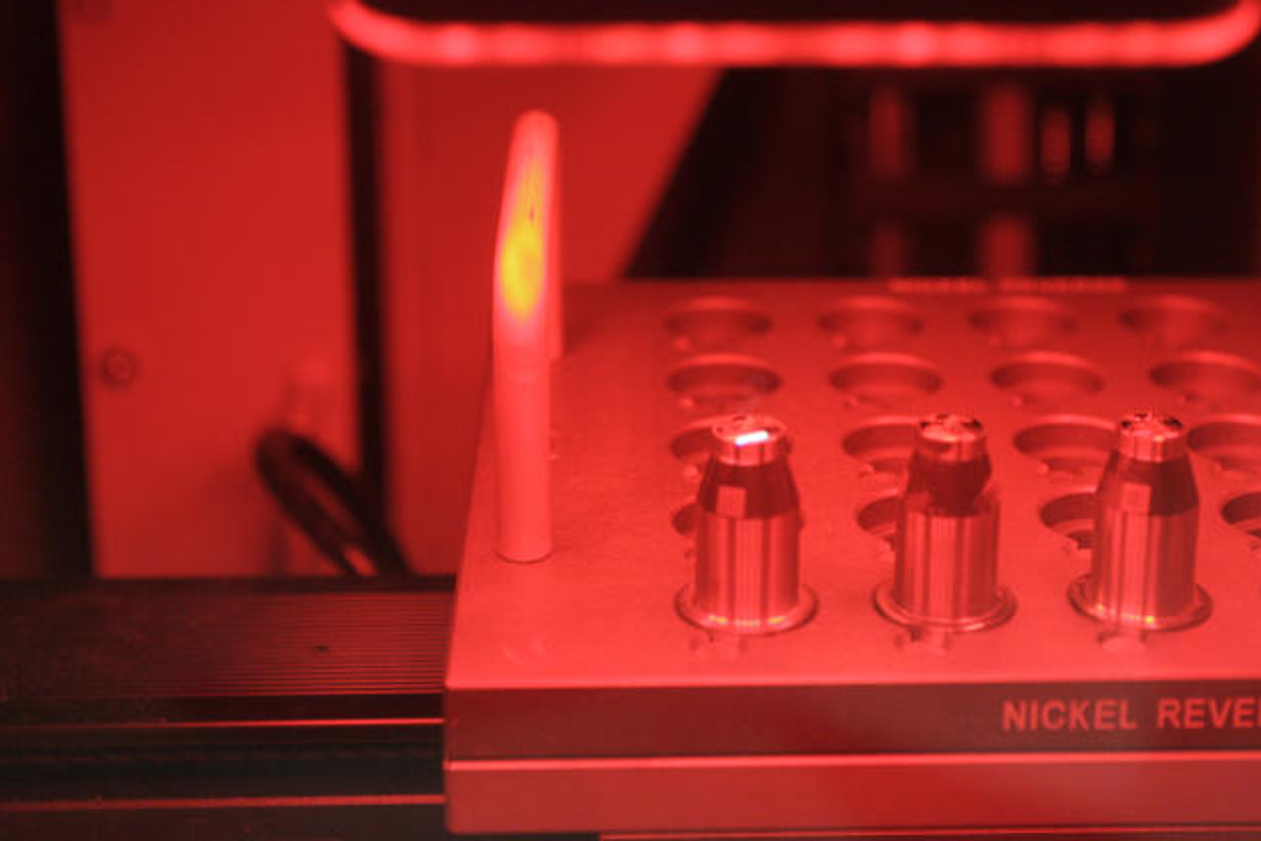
Comparing the bullet-shaped metal die at (747, 534) with the black cable, the nearer to the camera is the bullet-shaped metal die.
